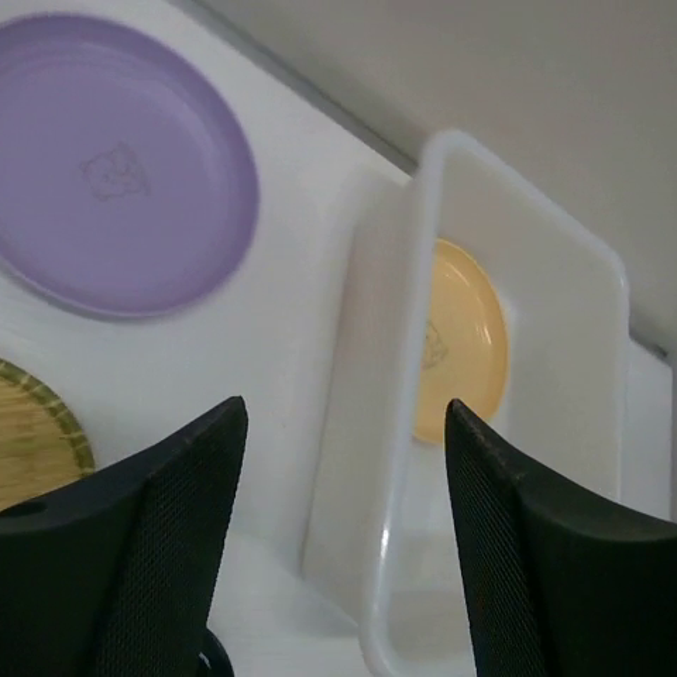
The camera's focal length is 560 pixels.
How deep is the lilac plate at 96,162 relative to the fingertips, in the gripper's pointing direction? Use cm. No need to be exact. Tell me briefly.
About 25 cm.

Left or right: where is the lilac plate at 96,162 relative to the jaws? Tell me briefly.
Left!

